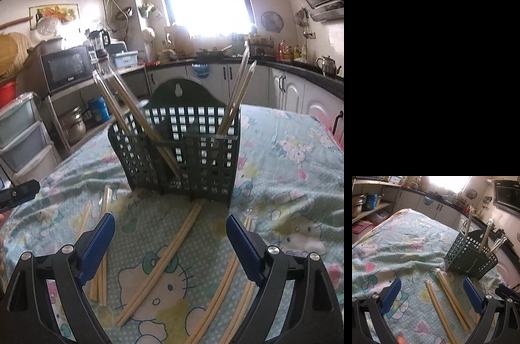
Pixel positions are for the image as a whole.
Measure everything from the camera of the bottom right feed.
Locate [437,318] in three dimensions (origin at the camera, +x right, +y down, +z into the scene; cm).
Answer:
(0.6, 12.7, 15.4)

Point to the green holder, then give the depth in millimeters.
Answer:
(470, 257), 243 millimeters

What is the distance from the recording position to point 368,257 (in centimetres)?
17.1

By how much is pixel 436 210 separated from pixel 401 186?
0.841 m

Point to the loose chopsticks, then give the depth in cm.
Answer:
(452, 302), 19.4 cm

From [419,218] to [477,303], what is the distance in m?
0.562

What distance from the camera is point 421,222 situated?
18.58 inches

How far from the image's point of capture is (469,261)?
0.254 m

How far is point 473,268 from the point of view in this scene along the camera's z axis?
27.9cm

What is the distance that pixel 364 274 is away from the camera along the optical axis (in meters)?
0.133

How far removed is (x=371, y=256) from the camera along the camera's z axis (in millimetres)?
178

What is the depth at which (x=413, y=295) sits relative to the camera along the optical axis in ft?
0.557

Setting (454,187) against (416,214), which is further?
(454,187)

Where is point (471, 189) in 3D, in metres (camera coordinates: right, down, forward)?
(0.927, -1.761, 1.458)

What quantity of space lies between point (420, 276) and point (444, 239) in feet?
0.907

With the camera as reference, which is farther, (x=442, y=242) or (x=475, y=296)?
(x=442, y=242)

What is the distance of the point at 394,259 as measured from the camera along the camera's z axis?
210 millimetres

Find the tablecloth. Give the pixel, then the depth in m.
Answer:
(379, 254), 0.195 m

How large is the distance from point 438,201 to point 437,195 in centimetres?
13.6
